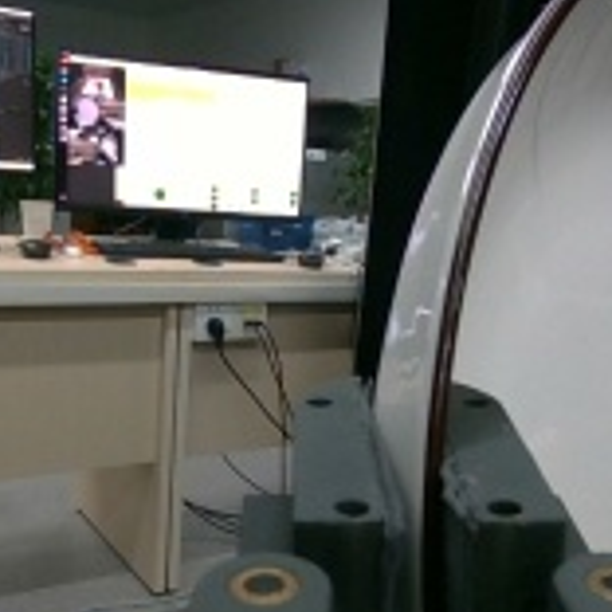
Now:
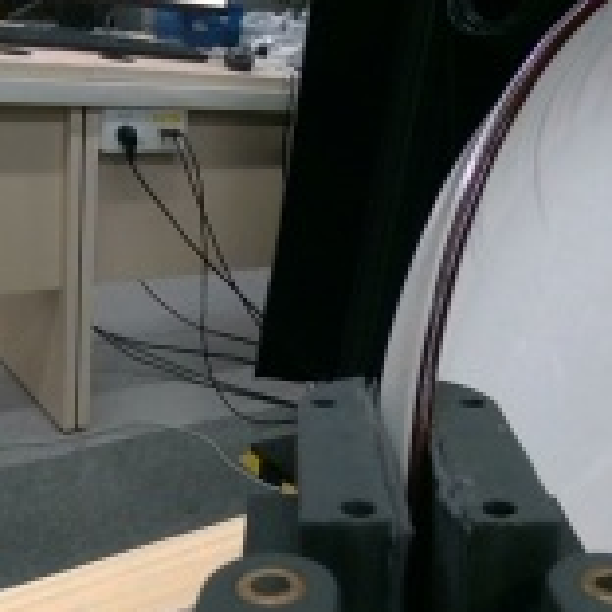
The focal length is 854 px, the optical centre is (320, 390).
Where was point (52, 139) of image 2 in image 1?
[152, 332]
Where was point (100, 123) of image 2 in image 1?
[192, 317]
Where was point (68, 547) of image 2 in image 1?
out of view
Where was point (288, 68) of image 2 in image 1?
[354, 264]
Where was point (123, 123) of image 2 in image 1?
[212, 316]
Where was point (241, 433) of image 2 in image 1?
hidden
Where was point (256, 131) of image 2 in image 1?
[328, 319]
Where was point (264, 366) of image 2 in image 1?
hidden
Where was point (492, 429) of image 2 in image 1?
on the gripper
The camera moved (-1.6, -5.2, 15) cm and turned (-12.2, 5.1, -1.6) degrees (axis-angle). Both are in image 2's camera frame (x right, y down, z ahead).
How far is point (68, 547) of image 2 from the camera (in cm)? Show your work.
In image 1: out of view, so can't triangulate
Depth by eye: about 147.2 cm
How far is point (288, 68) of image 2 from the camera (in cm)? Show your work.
In image 1: (354, 264)
Lens distortion: small
With the camera's turn undone = (354, 264) rotated by (12.2, -5.1, 1.6) degrees = (284, 69)
Disparity in x = 284 - 288 = -4 px, too small to triangulate
Depth by eye: about 178.7 cm
